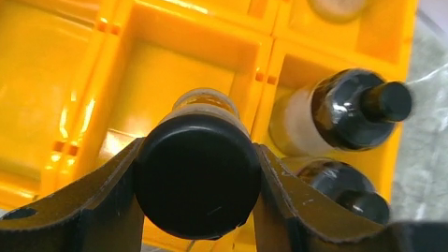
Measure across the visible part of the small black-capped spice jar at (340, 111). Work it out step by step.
Actual span ~ 5.2 cm
Edge pixels: (335, 74), (345, 149)
Apparent span = sqrt((345 - 335)**2 + (149 - 74)**2) = 76 px
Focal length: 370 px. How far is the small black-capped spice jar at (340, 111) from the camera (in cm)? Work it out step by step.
Distance from the camera = focal length * actual span / apparent span = 370 * 5.2 / 76 = 25.3 cm
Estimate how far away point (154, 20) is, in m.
0.287
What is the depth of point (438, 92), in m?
0.400
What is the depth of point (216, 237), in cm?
12.1
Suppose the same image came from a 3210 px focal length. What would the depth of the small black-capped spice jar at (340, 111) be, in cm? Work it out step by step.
Distance from the camera = focal length * actual span / apparent span = 3210 * 5.2 / 76 = 219.6 cm
